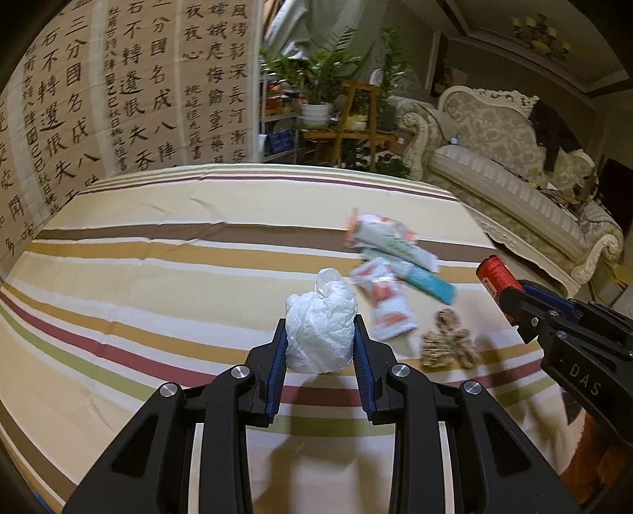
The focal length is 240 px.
Estimate how far the striped tablecloth @ 158,253 lies from the spot at 394,410 in the physical scene. [meters] Number only.
=> 0.238
What's nearer the camera in this picture, the striped tablecloth @ 158,253 or the spot at 247,411?
=> spot at 247,411
Please report the distance between the lens and the spot at 394,410. [meters] Number only.
=> 0.062
What distance separates the spot at 137,219 from the camera in meters? Number only.
=> 0.241
How much farther into the scene does the spot at 351,165 lie than the spot at 192,145 in meters? Number only.
=> 0.595
Can you measure the spot at 351,165 to the spot at 247,411 in meters? Number only.
=> 1.442
What distance separates the spot at 463,201 from the camera in meters? Number only.
=> 1.352
